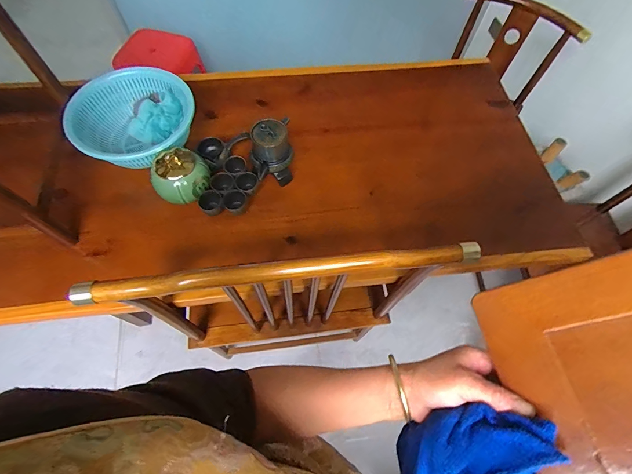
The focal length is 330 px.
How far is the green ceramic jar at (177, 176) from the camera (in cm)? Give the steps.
Endpoints: (150, 175), (210, 175)
Actual span ≈ 14.5 cm
Apparent span = 210 - 150 = 60 px
Distance from the camera = focal length × actual span / apparent span = 330 × 14.5 / 60 = 79.8 cm
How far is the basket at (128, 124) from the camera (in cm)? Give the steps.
Endpoints: (61, 118), (194, 117)
Actual span ≈ 35.1 cm
Apparent span = √((194 - 61)² + (118 - 117)²) = 133 px
Distance from the camera = focal length × actual span / apparent span = 330 × 35.1 / 133 = 87.1 cm
